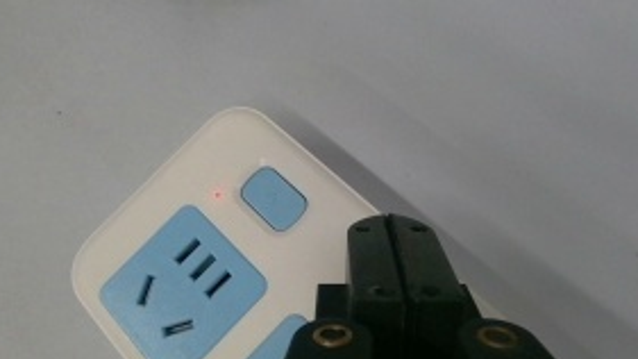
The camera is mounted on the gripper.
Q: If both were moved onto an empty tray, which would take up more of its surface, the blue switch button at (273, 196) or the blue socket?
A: the blue socket
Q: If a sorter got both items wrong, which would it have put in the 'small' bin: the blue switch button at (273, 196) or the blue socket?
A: the blue socket
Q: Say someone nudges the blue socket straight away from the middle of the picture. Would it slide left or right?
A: left
